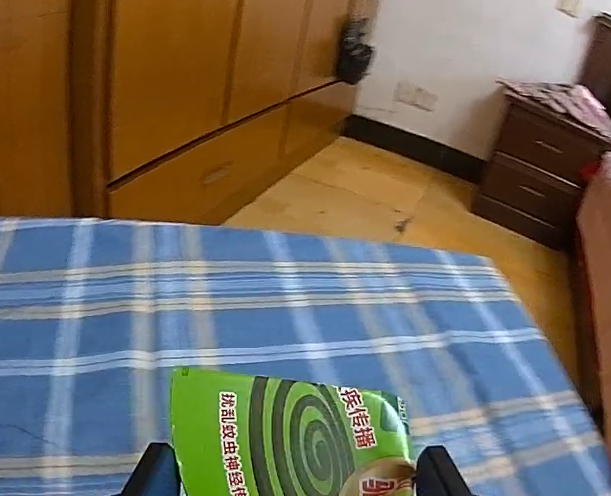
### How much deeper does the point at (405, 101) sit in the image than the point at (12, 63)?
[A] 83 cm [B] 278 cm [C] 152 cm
[C]

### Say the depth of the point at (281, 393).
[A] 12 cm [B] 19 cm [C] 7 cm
[A]

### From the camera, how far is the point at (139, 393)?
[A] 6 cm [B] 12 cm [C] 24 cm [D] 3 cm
[C]

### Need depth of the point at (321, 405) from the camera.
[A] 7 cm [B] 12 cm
[B]

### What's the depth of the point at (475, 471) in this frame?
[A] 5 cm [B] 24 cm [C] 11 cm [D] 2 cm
[B]

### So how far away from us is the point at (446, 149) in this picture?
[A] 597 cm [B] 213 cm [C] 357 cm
[B]

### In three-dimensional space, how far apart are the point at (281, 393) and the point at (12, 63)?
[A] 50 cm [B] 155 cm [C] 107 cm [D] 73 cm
[D]

